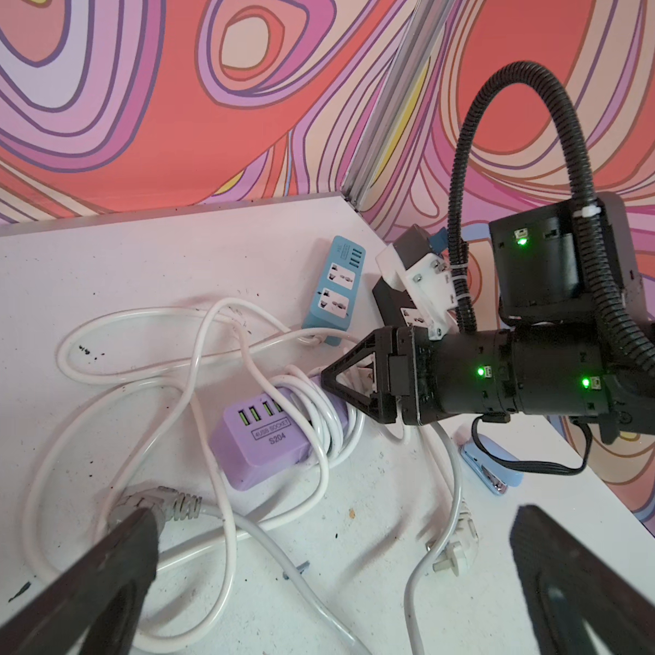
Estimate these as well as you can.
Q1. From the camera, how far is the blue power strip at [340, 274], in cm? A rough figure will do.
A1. I'd estimate 48 cm.

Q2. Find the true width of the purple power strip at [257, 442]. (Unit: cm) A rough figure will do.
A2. The purple power strip at [257, 442]: about 6 cm.

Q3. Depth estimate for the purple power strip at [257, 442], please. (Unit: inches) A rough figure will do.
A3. It's roughly 10 in from the lens.

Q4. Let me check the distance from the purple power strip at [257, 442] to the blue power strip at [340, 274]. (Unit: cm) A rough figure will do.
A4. 26 cm or so.

